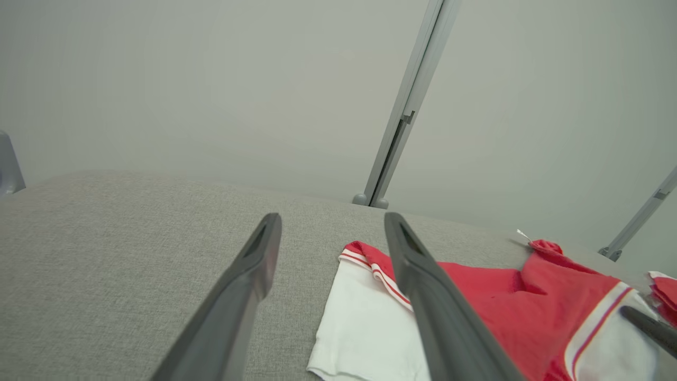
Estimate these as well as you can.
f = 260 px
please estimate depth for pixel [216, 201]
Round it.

34 cm

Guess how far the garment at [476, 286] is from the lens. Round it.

30 cm

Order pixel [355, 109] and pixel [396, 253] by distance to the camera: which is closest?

Pixel [396, 253]

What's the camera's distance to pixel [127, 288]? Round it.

20 cm

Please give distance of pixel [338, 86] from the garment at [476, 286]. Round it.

52 cm

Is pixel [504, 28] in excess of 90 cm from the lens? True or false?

False

